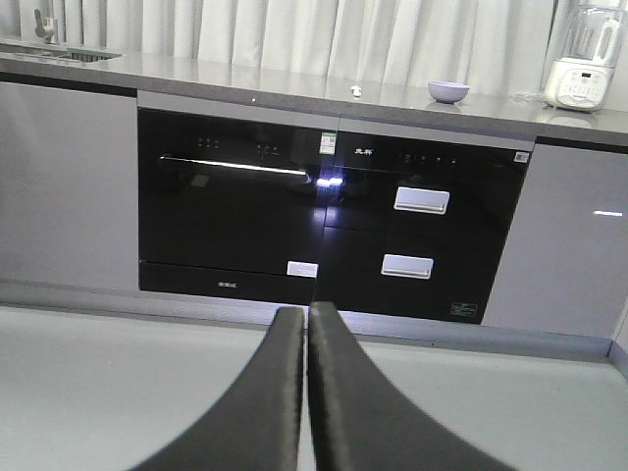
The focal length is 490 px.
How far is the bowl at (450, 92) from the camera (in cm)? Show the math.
Actual size ≈ 11.8 cm
Opposite edges: (429, 90), (465, 94)
Apparent size = √((465 - 429)² + (94 - 90)²) = 36 px
Depth = focal length × actual size / apparent size = 490 × 11.8 / 36 = 160.6 cm
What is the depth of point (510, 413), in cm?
150.4
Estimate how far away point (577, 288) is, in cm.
162.9
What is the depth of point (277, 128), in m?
1.448
